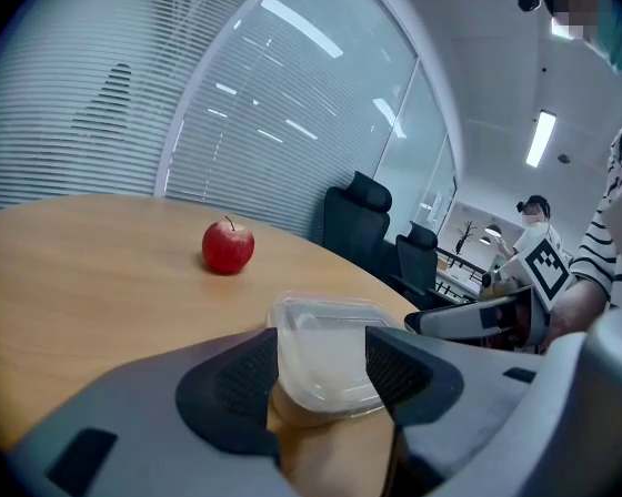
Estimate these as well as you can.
Which is closer to where the photo was taken from, the spot at pixel (209,290) or the spot at pixel (455,224)? Format: JSON
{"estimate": "spot at pixel (209,290)"}

Going by depth from the camera, is the spot at pixel (288,244) the nearer one relative to the apple seen at (227,247)? Format: JSON
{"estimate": false}

Based on this photo, what's the distance between the apple seen at (227,247) and the spot at pixel (264,120)? (Unit: inches) Format: JSON
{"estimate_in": 25.2}

What's the z-distance of the spot at pixel (442,153) from the camera? (Unit: inches) Format: JSON
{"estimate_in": 65.6}

Which one's nearer, the spot at pixel (264,120) or the spot at pixel (465,129)? Format: JSON
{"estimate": "spot at pixel (264,120)"}

